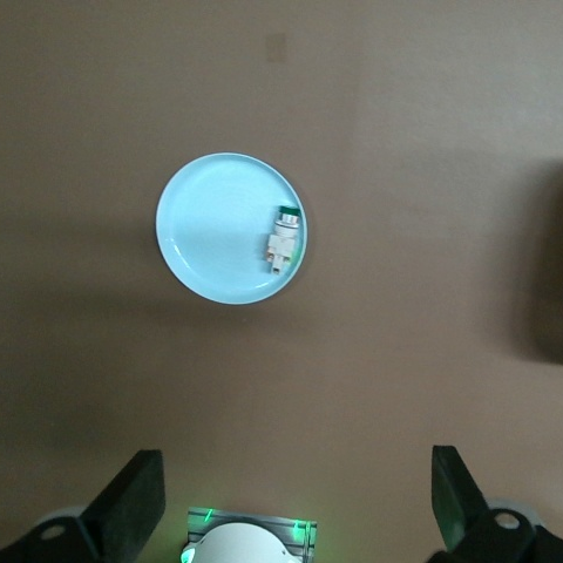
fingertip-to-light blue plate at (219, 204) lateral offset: 4.9 inches left
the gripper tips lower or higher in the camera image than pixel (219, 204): Lower
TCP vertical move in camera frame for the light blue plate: Up
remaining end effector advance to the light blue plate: 16.0 inches
